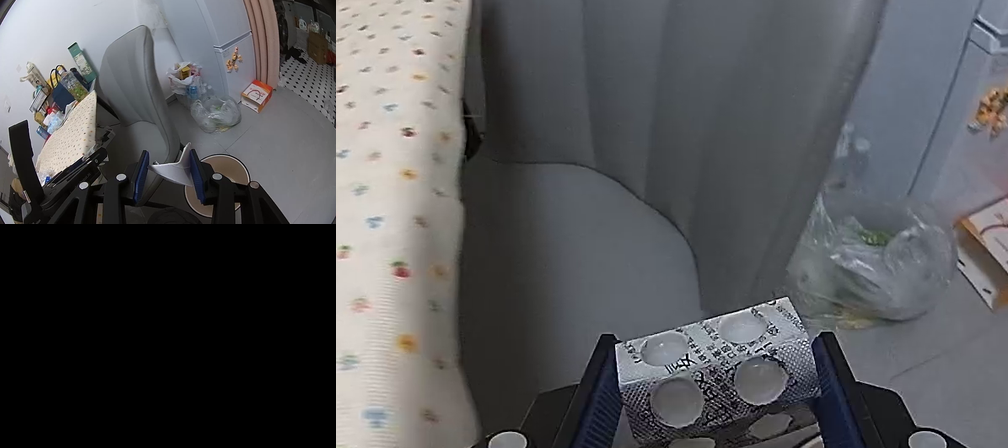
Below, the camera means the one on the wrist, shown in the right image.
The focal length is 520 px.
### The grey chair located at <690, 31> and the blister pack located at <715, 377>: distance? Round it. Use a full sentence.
Taking depth into account, the grey chair located at <690, 31> and the blister pack located at <715, 377> are 42 centimetres apart.

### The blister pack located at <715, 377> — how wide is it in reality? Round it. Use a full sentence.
A gripper closing on the blister pack located at <715, 377> needs an opening of about 4 centimetres.

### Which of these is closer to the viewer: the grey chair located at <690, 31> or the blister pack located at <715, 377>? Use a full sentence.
Out of the grey chair located at <690, 31> and the blister pack located at <715, 377>, closest to the camera is the blister pack.

